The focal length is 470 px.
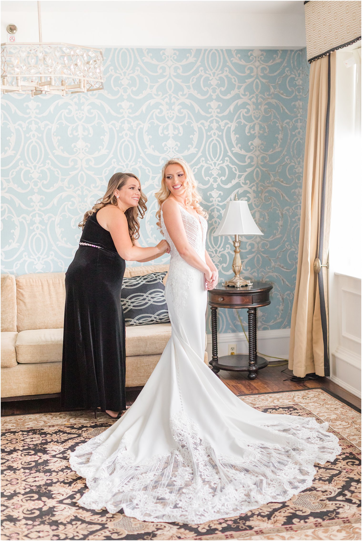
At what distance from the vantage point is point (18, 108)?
404cm

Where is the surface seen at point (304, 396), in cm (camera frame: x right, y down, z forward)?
(93, 95, 352)

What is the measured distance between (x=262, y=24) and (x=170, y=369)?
328 cm

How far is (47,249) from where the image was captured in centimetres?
418

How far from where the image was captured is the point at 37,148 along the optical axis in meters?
4.08

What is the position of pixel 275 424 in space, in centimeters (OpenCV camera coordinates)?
(56, 92, 279)

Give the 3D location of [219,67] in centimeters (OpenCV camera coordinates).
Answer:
(36, -188, 433)

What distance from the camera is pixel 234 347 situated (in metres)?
4.54

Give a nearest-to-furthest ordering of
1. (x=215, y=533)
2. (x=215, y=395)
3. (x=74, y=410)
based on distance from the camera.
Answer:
(x=215, y=533) < (x=215, y=395) < (x=74, y=410)

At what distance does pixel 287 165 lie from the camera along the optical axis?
14.8 feet

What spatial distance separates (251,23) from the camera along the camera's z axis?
421 cm

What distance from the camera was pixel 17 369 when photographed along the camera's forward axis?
11.0ft

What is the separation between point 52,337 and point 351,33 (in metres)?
3.03

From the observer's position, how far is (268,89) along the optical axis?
173 inches

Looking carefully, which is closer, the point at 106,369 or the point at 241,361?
the point at 106,369

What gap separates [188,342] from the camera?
2750mm

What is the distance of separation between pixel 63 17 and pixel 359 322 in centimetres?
345

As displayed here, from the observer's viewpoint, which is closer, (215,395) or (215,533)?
(215,533)

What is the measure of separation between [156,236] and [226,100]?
1.42m

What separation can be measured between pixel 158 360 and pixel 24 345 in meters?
0.97

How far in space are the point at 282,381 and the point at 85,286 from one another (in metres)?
1.92

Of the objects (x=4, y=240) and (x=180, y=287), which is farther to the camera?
(x=4, y=240)

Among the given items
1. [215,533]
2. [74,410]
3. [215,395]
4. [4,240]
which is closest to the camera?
[215,533]
